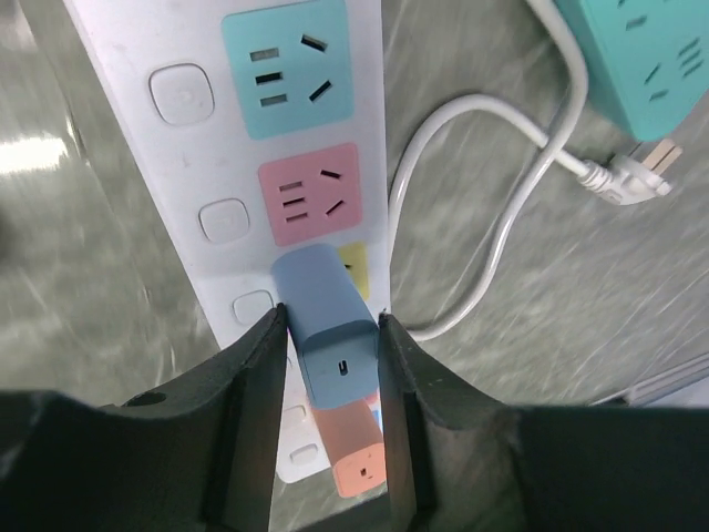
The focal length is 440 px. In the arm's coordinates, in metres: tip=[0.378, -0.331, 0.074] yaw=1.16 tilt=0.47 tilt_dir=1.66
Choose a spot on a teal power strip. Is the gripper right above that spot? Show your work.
Teal power strip: pixel (644, 47)
Spot straight below the gripper: (335, 320)
Gap right in the image ≈ 0.135 m
Gap up in the image ≈ 0.073 m
Image right, in the arm's axes = (cos(yaw), sin(yaw)) = (cos(1.16), sin(1.16)) = (0.399, 0.917)
Image up, in the arm's axes = (-sin(yaw), cos(yaw)) = (-0.917, 0.399)
Move = gap right × image right + gap up × image up = 0.135 × (0.399, 0.917) + 0.073 × (-0.917, 0.399) = (-0.013, 0.153) m
Goal = tip + move = (0.378, -0.331) + (-0.013, 0.153) = (0.365, -0.178) m
Distance to move = √((-0.013)² + 0.153²) = 0.154 m
Lined up (within 0.02 m)? 0.154 ≥ 0.02, so no
